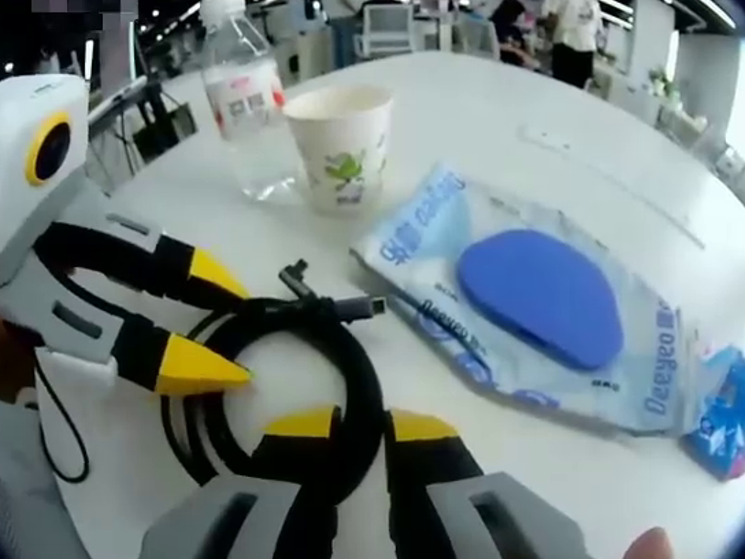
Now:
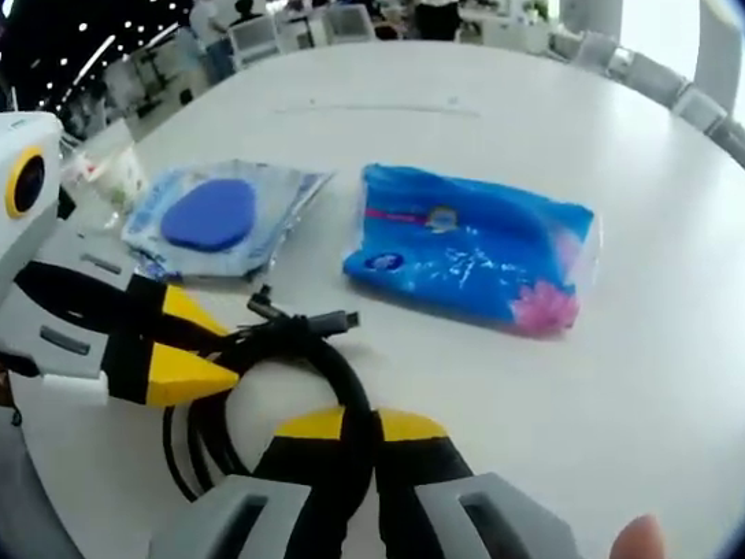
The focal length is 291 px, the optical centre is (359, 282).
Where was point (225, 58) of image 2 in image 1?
[349, 36]
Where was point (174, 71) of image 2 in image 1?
[284, 35]
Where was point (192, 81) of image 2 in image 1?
[301, 49]
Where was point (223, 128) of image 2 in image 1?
[450, 123]
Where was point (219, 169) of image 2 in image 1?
[535, 211]
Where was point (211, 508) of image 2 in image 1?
on the gripper
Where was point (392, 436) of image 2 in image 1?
on the gripper
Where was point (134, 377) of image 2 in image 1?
on the gripper
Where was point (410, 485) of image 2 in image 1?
on the gripper
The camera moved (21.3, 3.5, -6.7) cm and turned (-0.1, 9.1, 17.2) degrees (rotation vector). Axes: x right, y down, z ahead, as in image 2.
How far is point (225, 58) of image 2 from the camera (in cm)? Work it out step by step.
In image 1: (349, 36)
Lens distortion: too large to triangulate
Estimated depth ≈ 233.8 cm
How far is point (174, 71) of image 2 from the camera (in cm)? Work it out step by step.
In image 1: (284, 35)
Lens distortion: too large to triangulate
Estimated depth ≈ 276.1 cm
